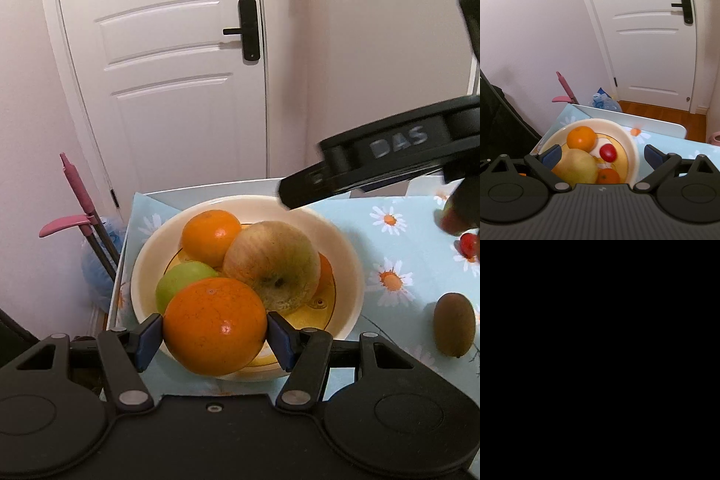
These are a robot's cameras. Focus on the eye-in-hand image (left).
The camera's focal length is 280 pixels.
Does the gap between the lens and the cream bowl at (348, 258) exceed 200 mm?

Yes.

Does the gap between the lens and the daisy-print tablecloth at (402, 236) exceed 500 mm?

No.

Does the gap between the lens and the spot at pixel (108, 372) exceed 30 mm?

Yes.

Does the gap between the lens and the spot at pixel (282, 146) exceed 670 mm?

Yes.

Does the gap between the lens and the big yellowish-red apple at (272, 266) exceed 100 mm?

Yes.

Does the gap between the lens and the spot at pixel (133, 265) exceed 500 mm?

No.

